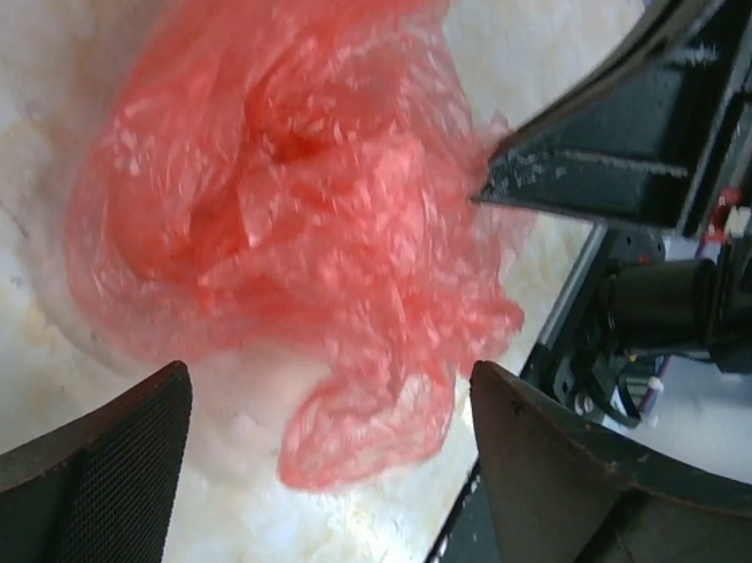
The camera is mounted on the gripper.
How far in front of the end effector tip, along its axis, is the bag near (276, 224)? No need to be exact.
Roughly 5 centimeters
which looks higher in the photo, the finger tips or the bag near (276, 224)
The bag near (276, 224)
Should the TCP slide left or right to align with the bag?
Left
